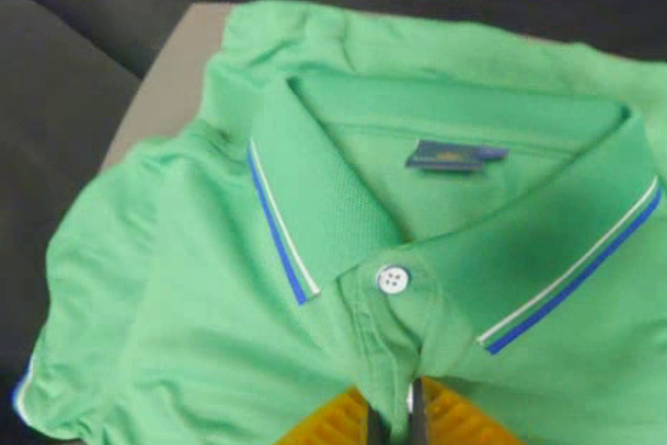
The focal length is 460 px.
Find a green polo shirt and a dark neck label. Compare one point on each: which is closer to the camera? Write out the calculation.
Green polo shirt: pixel (448, 284), depth: about 16.0 cm
Dark neck label: pixel (456, 155), depth: about 18.0 cm
Comparison: 16.0 < 18.0
Closer to the camera: green polo shirt
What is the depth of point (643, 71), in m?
0.186
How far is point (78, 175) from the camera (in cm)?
79.9
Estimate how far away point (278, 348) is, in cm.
16.6
